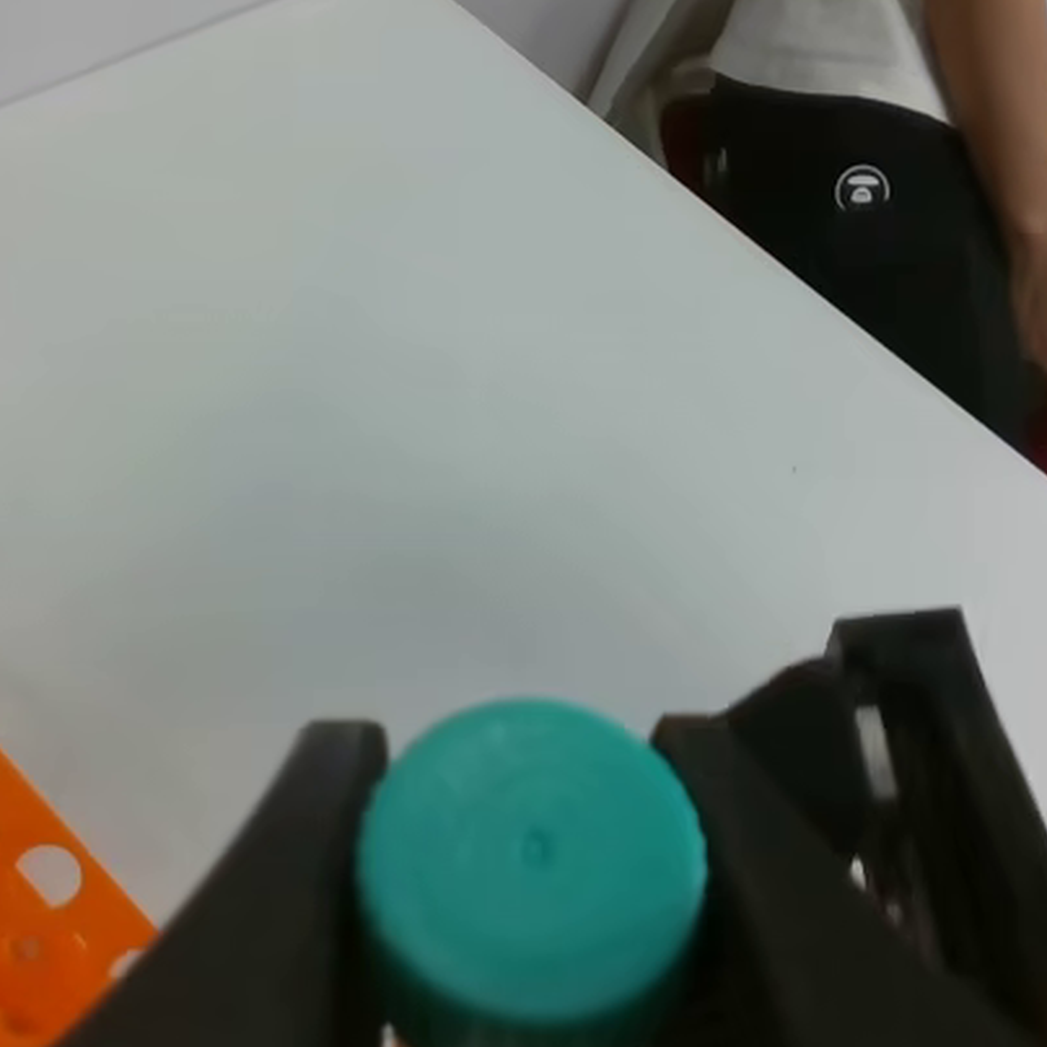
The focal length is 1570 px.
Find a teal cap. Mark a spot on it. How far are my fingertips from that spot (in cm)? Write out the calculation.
Where the fingertips would meet: at (516, 827), depth ~ 12.4 cm
Teal cap: at (529, 859), depth ~ 9.5 cm
Ahead = object depth - fingertip depth = 9.5 - 12.4 = -2.9 cm
Right of the fingertips ~ 0.0 cm
Down from the fingertips ~ -0.5 cm
Total distance = sqrt(ahead**2 + right**2 + down**2) = sqrt((-2.9)**2 + 0.0**2 + (-0.5)**2) = 2.9 cm
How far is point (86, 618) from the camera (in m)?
0.458
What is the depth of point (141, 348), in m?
0.523
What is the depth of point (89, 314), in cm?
52.5
